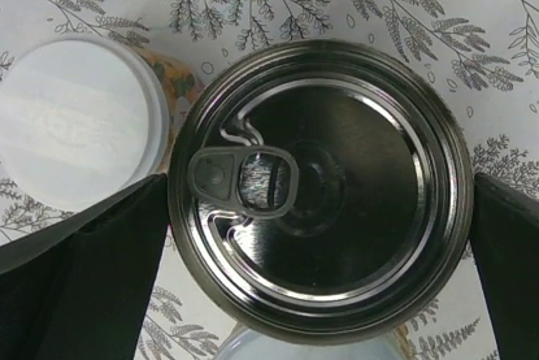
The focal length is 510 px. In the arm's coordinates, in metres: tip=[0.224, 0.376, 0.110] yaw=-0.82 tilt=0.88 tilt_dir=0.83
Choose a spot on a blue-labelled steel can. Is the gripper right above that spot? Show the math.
Blue-labelled steel can: at (322, 194)
Spot straight below the gripper: (317, 185)
Offset right in the image ≈ 0.002 m
Offset up in the image ≈ -0.002 m
Image right, in the arm's axes = (cos(yaw), sin(yaw)) = (cos(-0.82), sin(-0.82)) = (0.682, -0.731)
Image up, in the arm's axes = (-sin(yaw), cos(yaw)) = (0.731, 0.682)
Move = offset right · image right + offset up · image up = 0.002 · (0.682, -0.731) + (-0.002) · (0.731, 0.682) = (0.000, -0.003) m
Goal = tip + move = (0.224, 0.376) + (0.000, -0.003) = (0.224, 0.373) m
Distance to move = √(0.000² + (-0.003)²) = 0.003 m
Lined up (within 0.02 m)? 0.003 < 0.02, so yes
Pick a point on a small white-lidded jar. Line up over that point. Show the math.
Small white-lidded jar: at (75, 120)
Spot straight below the gripper: (317, 185)
Offset right in the image ≈ -0.091 m
Offset up in the image ≈ 0.019 m
Image right, in the arm's axes = (cos(yaw), sin(yaw)) = (cos(-0.82), sin(-0.82)) = (0.682, -0.731)
Image up, in the arm's axes = (-sin(yaw), cos(yaw)) = (0.731, 0.682)
Move = offset right · image right + offset up · image up = -0.091 · (0.682, -0.731) + 0.019 · (0.731, 0.682) = (-0.048, 0.079) m
Goal = tip + move = (0.224, 0.376) + (-0.048, 0.079) = (0.176, 0.455) m
Distance to move = √((-0.048)² + 0.079²) = 0.092 m
Lined up before moving (within 0.02 m)? 0.092 ≥ 0.02, so no
